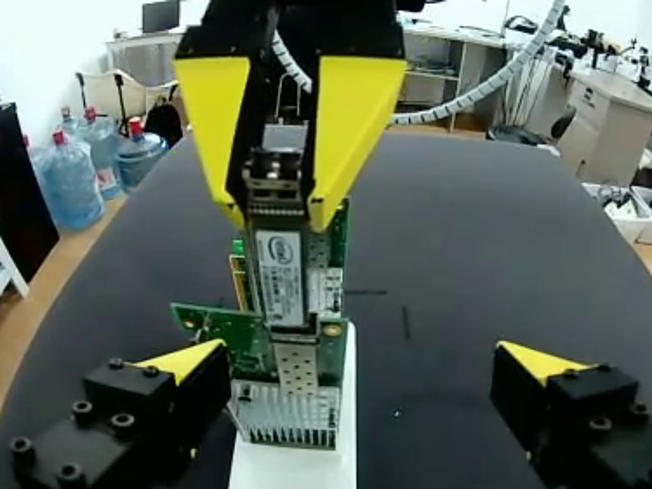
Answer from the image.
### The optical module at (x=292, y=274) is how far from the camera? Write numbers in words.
Eleven centimetres.

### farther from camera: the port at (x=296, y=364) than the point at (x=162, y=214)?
No.

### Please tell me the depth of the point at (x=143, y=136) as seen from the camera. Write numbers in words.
One hundred forty-two centimetres.

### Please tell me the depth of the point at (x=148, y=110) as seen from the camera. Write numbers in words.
One hundred eighty-two centimetres.

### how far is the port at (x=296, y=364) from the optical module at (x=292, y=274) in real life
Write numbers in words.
Five centimetres.

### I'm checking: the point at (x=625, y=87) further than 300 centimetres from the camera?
No.

